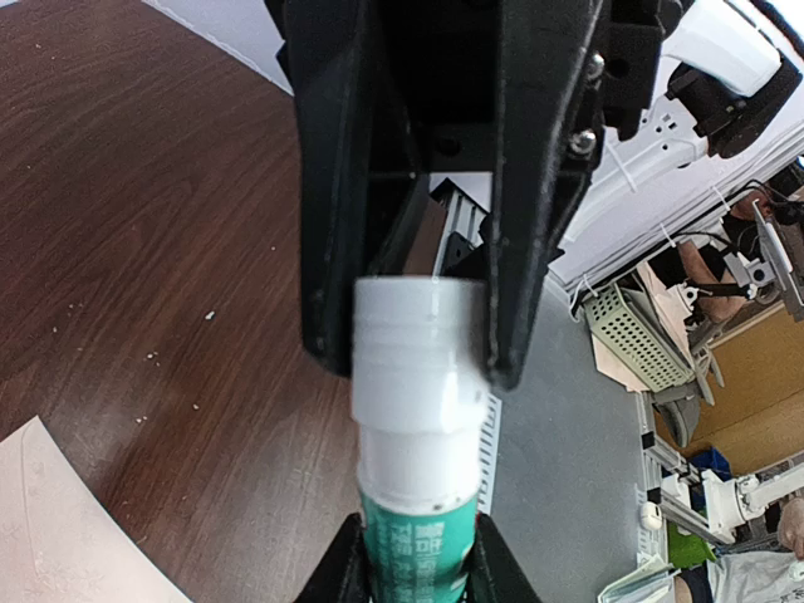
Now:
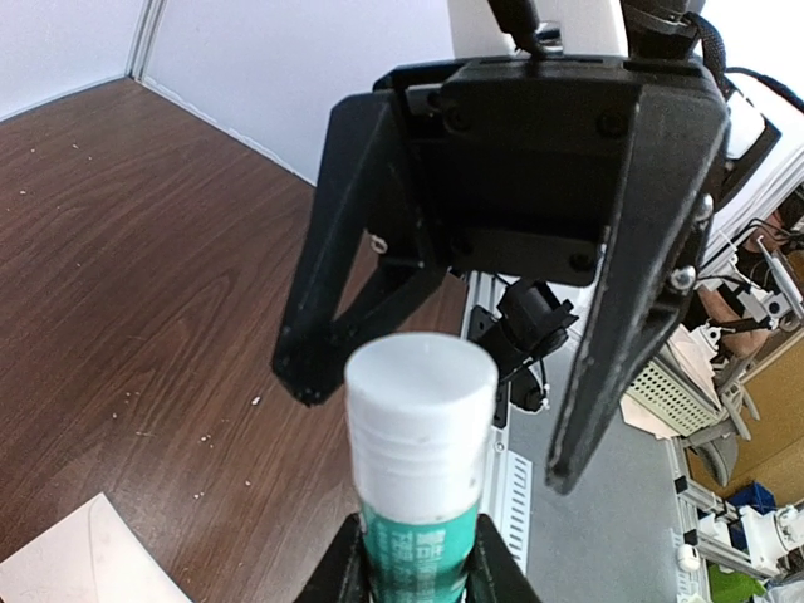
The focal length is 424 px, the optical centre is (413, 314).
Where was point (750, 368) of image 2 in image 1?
[718, 335]
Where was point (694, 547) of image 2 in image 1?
[657, 505]
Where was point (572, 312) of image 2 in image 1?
[557, 245]
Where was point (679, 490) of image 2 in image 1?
[645, 446]
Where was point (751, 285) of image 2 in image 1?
[738, 249]
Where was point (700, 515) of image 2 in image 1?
[663, 474]
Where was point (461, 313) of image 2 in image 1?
[438, 238]
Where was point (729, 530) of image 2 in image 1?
[690, 492]
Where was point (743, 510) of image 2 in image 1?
[705, 474]
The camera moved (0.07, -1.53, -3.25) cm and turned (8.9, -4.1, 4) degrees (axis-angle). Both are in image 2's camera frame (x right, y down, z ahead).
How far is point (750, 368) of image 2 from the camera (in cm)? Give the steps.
Same point in image 1: (718, 335)
Lens distortion: too large to triangulate
Depth by eye ≈ 219.0 cm
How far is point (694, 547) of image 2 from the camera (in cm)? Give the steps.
Same point in image 1: (657, 505)
Lens distortion: too large to triangulate
Depth by eye ≈ 50.6 cm
